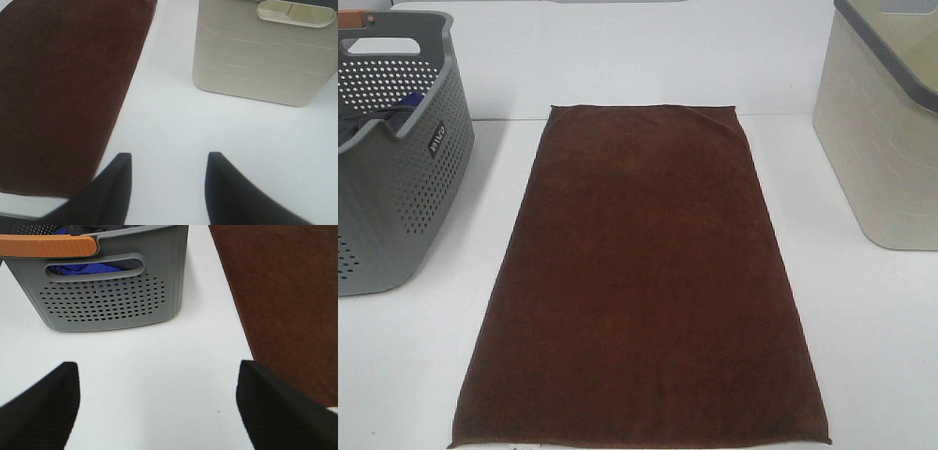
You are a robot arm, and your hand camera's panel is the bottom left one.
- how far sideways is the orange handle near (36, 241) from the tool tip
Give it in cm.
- It's 12.9 centimetres left.
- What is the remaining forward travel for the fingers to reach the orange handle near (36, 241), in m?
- Roughly 0.209 metres.
